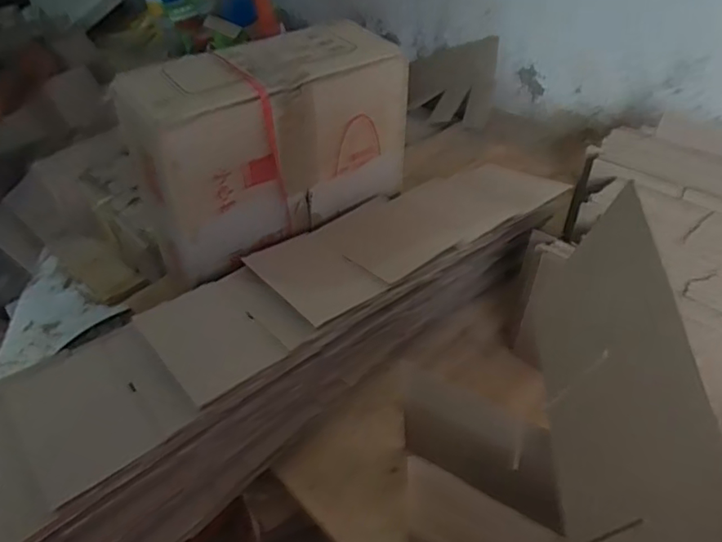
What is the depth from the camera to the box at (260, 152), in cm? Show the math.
Edge pixels: (134, 163), (408, 74)
Real span across the line of sight ≈ 30.6 cm
Span in the image = √((408 − 134)² + (163 − 74)²) = 288 px
Focal length ≈ 570 px
Depth = focal length × real span ÷ span in the image = 570 × 30.6 ÷ 288 = 60.6 cm
